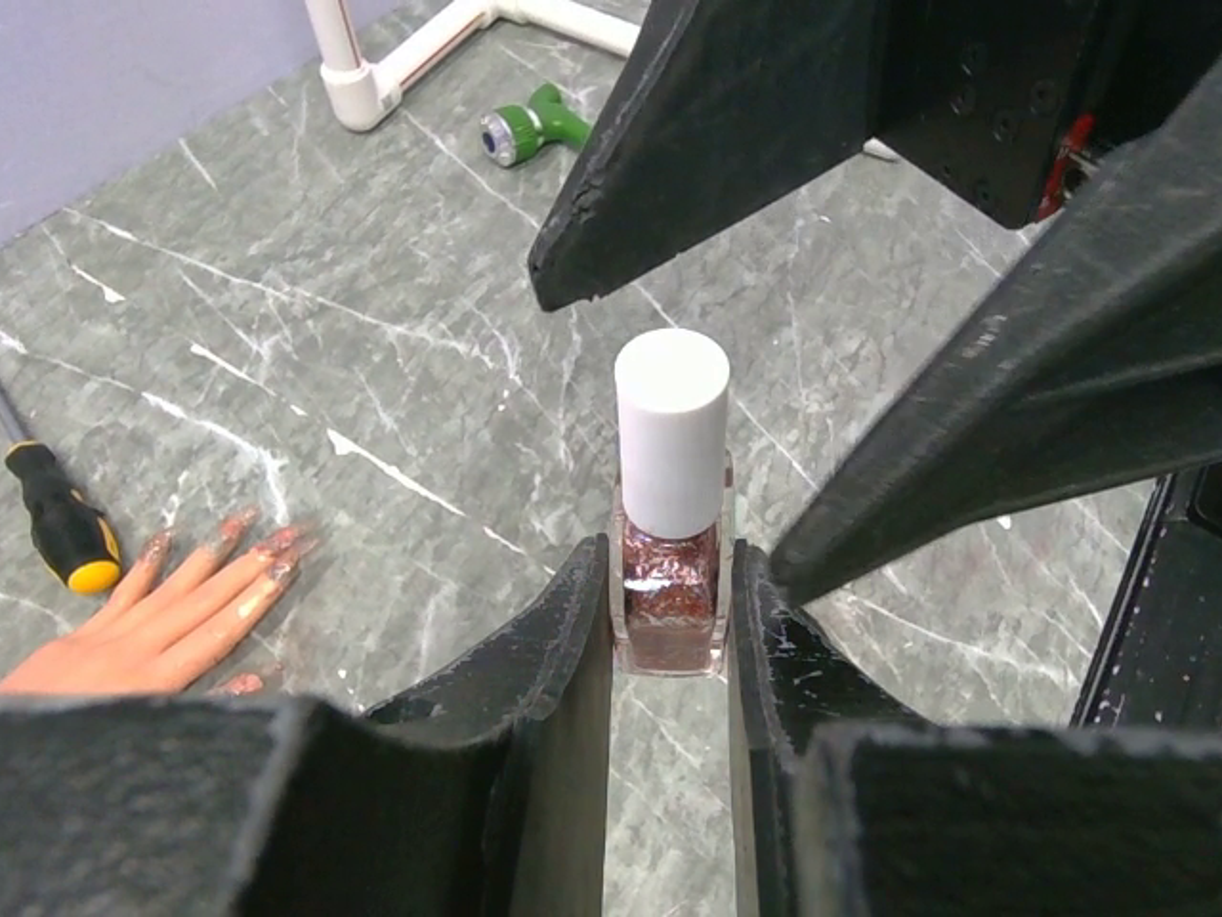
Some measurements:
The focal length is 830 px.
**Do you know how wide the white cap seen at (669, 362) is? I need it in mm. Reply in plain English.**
Approximately 14mm.

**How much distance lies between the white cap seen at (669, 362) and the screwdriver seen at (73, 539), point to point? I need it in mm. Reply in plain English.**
Around 424mm.

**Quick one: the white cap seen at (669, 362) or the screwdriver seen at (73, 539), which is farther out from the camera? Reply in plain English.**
The screwdriver, it's more distant.

